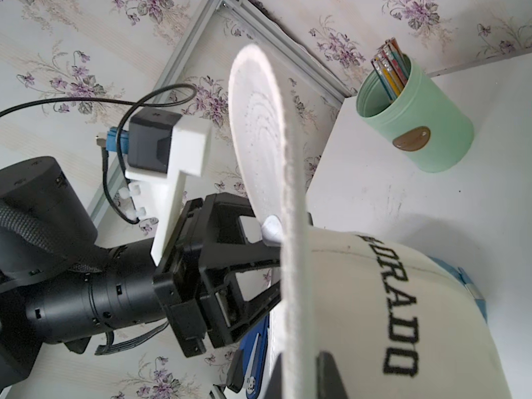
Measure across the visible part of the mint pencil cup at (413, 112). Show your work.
True size ≈ 18.1 cm
Edge pixels: (369, 74), (463, 155)
Size in pixels = √((463 − 369)² + (155 − 74)²) = 124 px
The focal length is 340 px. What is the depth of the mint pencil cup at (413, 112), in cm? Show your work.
Depth = focal length × true size ÷ size in pixels = 340 × 18.1 ÷ 124 = 49.6 cm
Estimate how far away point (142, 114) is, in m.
0.211
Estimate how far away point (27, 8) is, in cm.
58.5
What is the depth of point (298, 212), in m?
0.074
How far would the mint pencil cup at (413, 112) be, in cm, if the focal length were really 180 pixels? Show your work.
Depth = focal length × true size ÷ size in pixels = 180 × 18.1 ÷ 124 = 26.3 cm
